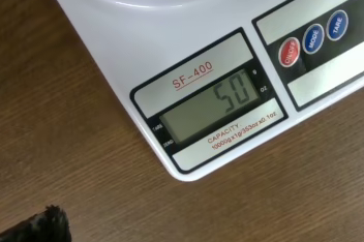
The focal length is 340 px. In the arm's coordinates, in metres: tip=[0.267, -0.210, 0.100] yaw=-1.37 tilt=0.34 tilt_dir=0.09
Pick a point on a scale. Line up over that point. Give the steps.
Scale: at (210, 81)
Where the gripper would land: (223, 154)
Error right in the picture ≈ -0.007 m
Error up in the picture ≈ 0.039 m
Picture right, in the arm's axes = (cos(yaw), sin(yaw)) = (cos(-1.37), sin(-1.37)) = (0.199, -0.980)
Picture up, in the arm's axes = (-sin(yaw), cos(yaw)) = (0.980, 0.199)
Move = error right × picture right + error up × picture up = -0.007 × (0.199, -0.980) + 0.039 × (0.980, 0.199) = (0.037, 0.015) m
New position = tip + move = (0.267, -0.210) + (0.037, 0.015) = (0.304, -0.195) m
Length of the move = √(0.037² + 0.015²) = 0.040 m
Lined up before the move (within 0.02 m)? 0.040 ≥ 0.02, so no
